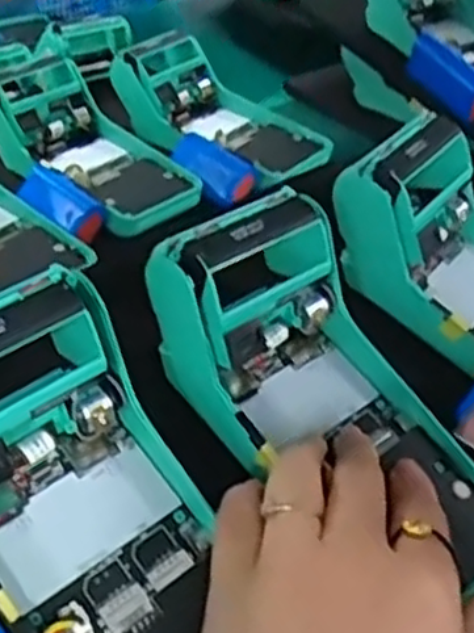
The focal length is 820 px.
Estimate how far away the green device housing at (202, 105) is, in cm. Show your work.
Edge pixels: (121, 51), (291, 179)
True size ≈ 16.2 cm
Size in pixels = √((291 - 121)² + (179 - 51)²) = 213 px
Depth = focal length × true size / size in pixels = 820 × 16.2 / 213 = 62.4 cm
